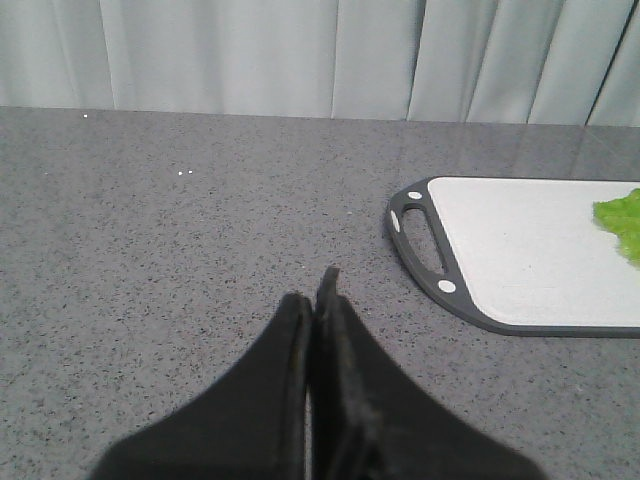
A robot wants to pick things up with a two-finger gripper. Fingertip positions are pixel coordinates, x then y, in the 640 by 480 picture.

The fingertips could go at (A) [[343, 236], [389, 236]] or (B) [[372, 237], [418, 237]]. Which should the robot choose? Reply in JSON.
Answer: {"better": "B", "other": "finger_hits_object"}

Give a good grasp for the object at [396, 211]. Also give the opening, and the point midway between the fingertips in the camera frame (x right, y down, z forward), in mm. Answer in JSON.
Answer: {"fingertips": [[374, 232], [413, 233]], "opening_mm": 38, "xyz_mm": [71, 15, 477]}

